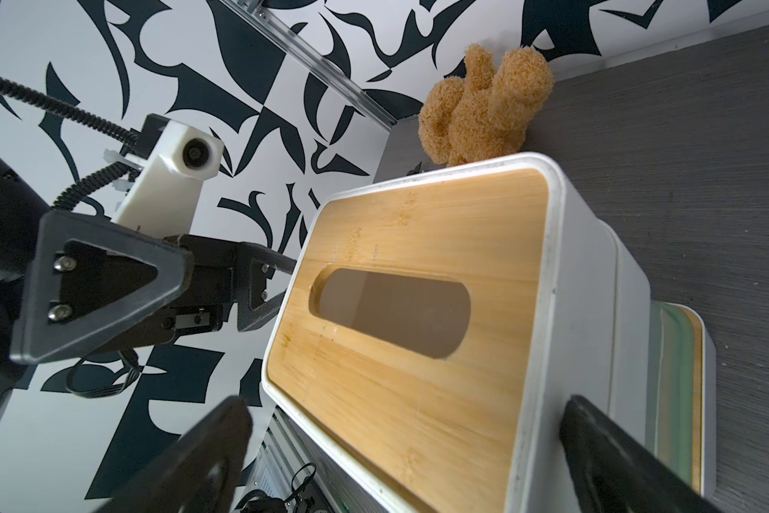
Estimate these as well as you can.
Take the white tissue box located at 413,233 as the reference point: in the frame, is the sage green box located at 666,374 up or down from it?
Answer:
Down.
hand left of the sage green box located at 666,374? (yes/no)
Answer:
Yes.
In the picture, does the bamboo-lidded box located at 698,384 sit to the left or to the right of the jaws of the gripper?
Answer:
Right.
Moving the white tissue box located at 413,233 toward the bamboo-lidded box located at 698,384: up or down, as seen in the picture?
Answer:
Down.
